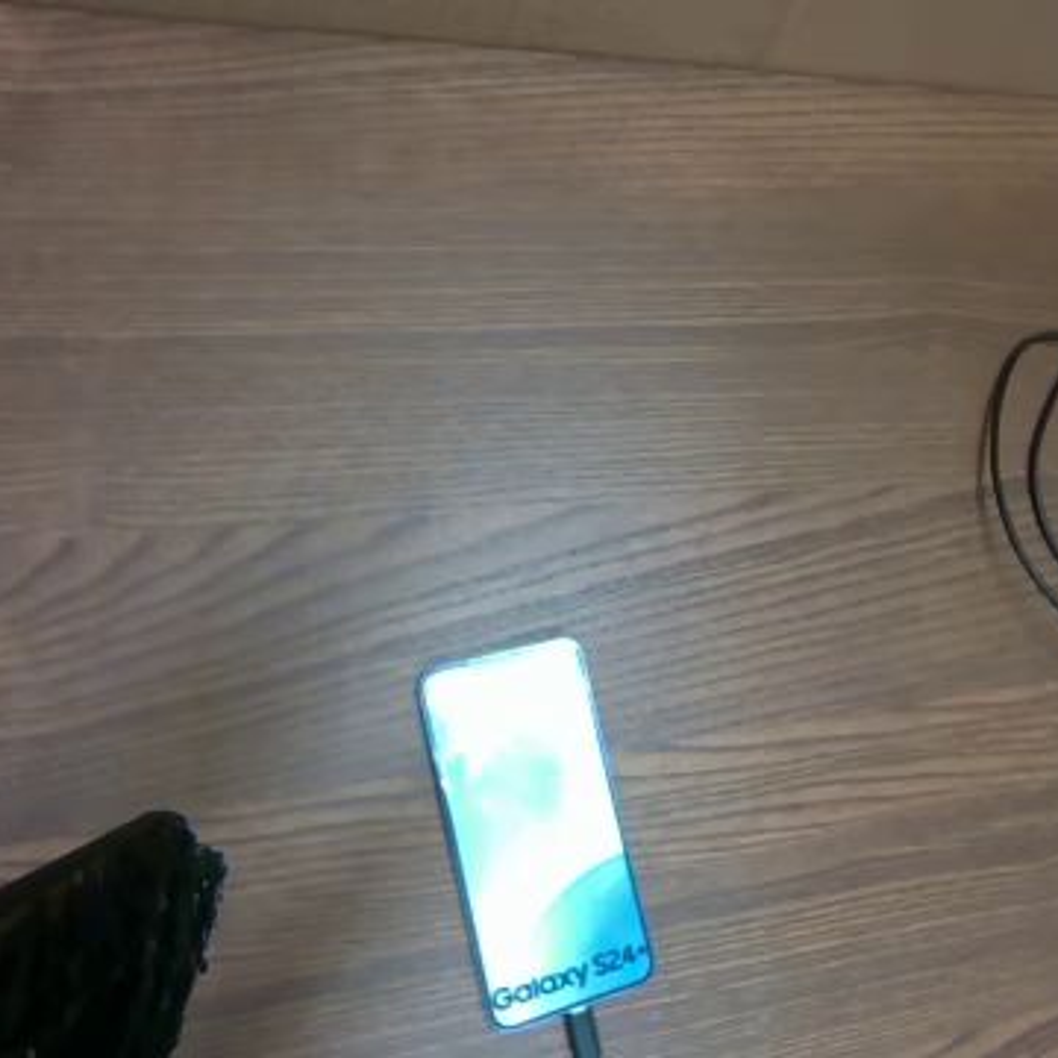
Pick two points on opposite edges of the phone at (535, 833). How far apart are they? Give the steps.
Physical size ≈ 7.4 cm
Edge pixels: (454, 852), (617, 815)
Size in pixels = √((617 - 454)² + (852 - 815)²) = 167 px
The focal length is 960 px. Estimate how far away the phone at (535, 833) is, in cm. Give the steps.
Depth = focal length × physical size / size in pixels = 960 × 7.4 / 167 = 42.5 cm
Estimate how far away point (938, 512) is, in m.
0.537
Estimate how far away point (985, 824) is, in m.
0.505
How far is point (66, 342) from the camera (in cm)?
41.7
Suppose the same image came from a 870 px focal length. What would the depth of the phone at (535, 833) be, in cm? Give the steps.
Depth = focal length × physical size / size in pixels = 870 × 7.4 / 167 = 38.6 cm
